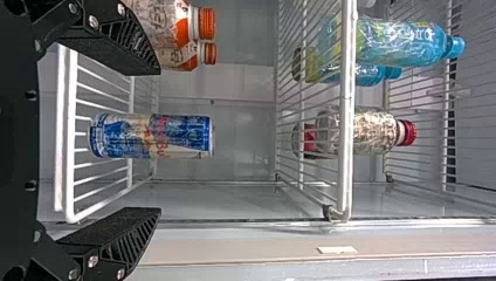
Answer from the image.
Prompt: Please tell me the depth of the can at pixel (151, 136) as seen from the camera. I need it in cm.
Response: 28.4 cm.

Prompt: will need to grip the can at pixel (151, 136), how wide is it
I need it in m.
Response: 0.052 m.

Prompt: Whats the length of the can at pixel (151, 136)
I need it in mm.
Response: 135 mm.

